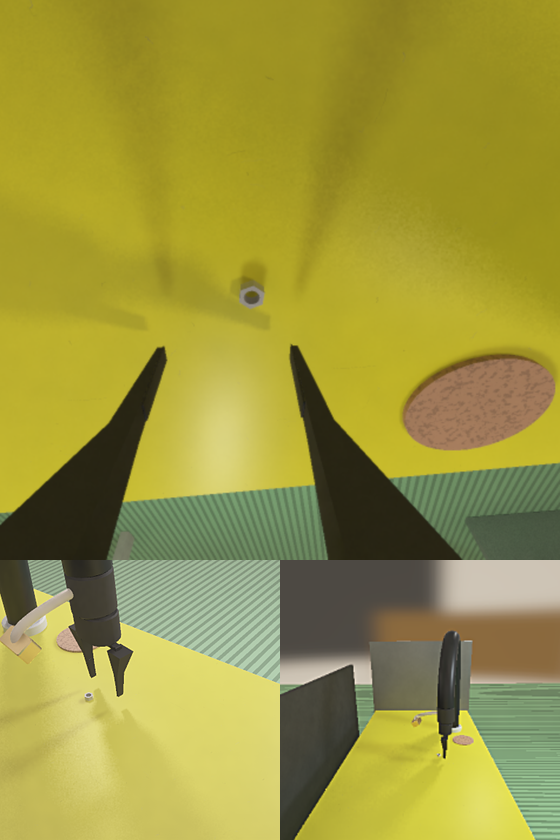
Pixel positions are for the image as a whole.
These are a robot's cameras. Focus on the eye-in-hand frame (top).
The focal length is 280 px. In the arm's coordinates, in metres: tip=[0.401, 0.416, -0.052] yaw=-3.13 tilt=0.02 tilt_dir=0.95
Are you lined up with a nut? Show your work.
Nut: pixel (251, 299)
Where the gripper would land: (229, 330)
Gap right in the picture ≈ 0.013 m
Gap up in the picture ≈ 0.024 m
Picture right, in the arm's axes = (cos(yaw), sin(yaw)) = (cos(-3.13), sin(-3.13)) = (-1.000, -0.012)
Picture up, in the arm's axes = (-sin(yaw), cos(yaw)) = (0.012, -1.000)
Move = gap right * picture right + gap up * picture up = 0.013 * (-1.000, -0.012) + 0.024 * (0.012, -1.000) = (-0.013, -0.024) m
New position = tip + move = (0.401, 0.416) + (-0.013, -0.024) = (0.388, 0.392) m
Distance to move = sqrt((-0.013)^2 + (-0.024)^2) = 0.027 m
Lined up (within 0.02 m)? 0.027 >= 0.02, so no
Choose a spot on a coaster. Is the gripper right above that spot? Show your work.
Coaster: pixel (478, 402)
Where the gripper would land: (229, 330)
Gap right in the picture ≈ 0.171 m
Gap up in the picture ≈ -0.063 m
Picture right, in the arm's axes = (cos(yaw), sin(yaw)) = (cos(-3.13), sin(-3.13)) = (-1.000, -0.012)
Picture up, in the arm's axes = (-sin(yaw), cos(yaw)) = (0.012, -1.000)
Move = gap right * picture right + gap up * picture up = 0.171 * (-1.000, -0.012) + (-0.063) * (0.012, -1.000) = (-0.172, 0.061) m
New position = tip + move = (0.401, 0.416) + (-0.172, 0.061) = (0.229, 0.477) m
Distance to move = sqrt((-0.172)^2 + 0.061^2) = 0.182 m
Lined up (within 0.02 m)? 0.182 >= 0.02, so no
